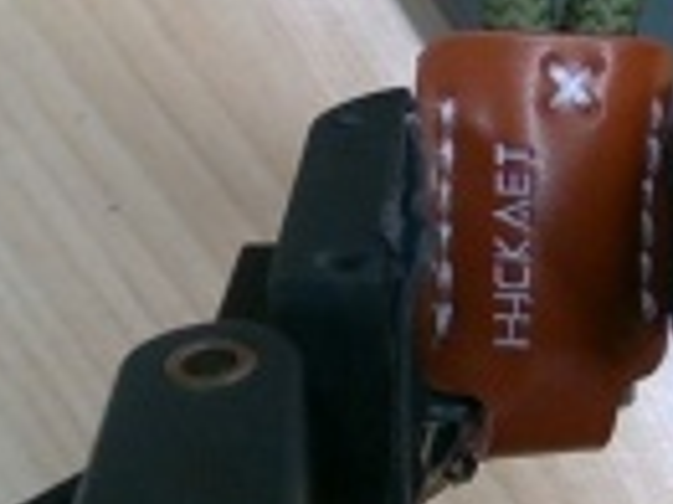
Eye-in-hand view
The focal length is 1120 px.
Input: Please tell me the depth of pixel (341,501) as seen from the camera.
Output: 77 mm.
Input: does pixel (146,156) sit closer to the lens than pixel (572,419) does
True or false?
Output: False.
Input: How far is pixel (444,347) from me, looking through this camera?
Output: 88 mm.
Input: Looking at this photo, what's the depth of pixel (331,444)?
Output: 75 mm.
Input: For the log: distance between pixel (444,347) and pixel (629,228)?
Output: 17 mm.
Input: Depth to pixel (629,228), please.
Output: 86 mm.
Input: What's the distance between pixel (660,151) and pixel (331,444)?
Output: 34 mm.
Input: Straight-line distance, pixel (572,419) to pixel (146,156)?
Output: 165 mm.
